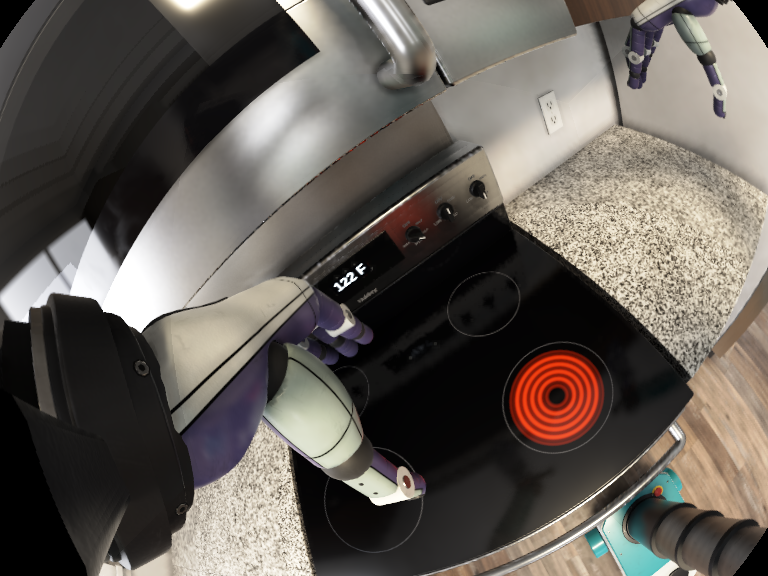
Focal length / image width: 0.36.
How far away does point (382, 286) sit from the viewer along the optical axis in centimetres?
59.1

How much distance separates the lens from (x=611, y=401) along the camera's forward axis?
290 mm

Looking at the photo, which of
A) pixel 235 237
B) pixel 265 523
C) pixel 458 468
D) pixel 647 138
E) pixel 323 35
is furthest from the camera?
pixel 647 138

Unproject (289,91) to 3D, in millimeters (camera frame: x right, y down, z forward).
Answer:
(-51, -106, 115)

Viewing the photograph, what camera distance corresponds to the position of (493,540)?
0.847 feet

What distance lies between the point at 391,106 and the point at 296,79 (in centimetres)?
5.7

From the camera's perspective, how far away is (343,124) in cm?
13.5

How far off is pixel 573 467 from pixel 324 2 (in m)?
0.550

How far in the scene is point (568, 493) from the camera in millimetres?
248

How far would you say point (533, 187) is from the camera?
0.663m

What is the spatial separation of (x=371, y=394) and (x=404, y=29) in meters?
0.586

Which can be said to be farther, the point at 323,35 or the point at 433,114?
the point at 433,114

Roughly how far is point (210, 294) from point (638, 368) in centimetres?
89.2

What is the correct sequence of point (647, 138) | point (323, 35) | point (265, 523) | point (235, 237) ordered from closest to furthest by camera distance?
point (323, 35) → point (235, 237) → point (265, 523) → point (647, 138)

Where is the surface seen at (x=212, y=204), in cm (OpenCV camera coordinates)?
(-10.3, -5.0, 13.7)

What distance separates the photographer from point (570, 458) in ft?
0.919

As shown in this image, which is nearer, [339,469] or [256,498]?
[339,469]

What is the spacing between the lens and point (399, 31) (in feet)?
0.247

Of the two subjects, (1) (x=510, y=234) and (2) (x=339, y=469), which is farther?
(1) (x=510, y=234)

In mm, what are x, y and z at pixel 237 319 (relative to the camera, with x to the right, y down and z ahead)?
(-41, 9, 69)

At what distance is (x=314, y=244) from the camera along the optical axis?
0.581 metres

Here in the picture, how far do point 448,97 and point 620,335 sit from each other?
0.577m

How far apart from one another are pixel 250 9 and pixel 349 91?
79 mm
